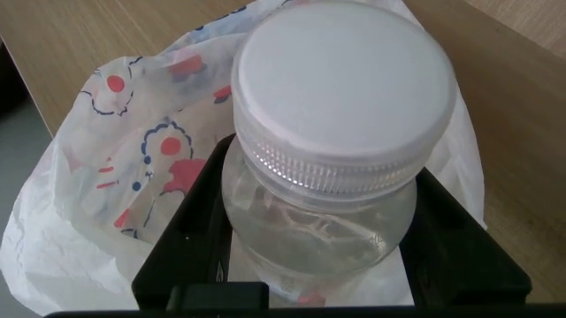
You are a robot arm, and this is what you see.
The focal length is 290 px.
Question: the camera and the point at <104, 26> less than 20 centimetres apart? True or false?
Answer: false

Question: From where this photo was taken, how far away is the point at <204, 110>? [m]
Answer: About 0.25 metres.

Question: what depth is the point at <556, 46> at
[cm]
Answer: Around 31 centimetres.

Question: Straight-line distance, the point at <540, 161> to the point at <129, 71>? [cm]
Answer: About 35 centimetres.

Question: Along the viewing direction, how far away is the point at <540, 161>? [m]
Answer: The camera is 0.25 metres from the point at <540, 161>.

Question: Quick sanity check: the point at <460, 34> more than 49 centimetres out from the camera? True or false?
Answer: false

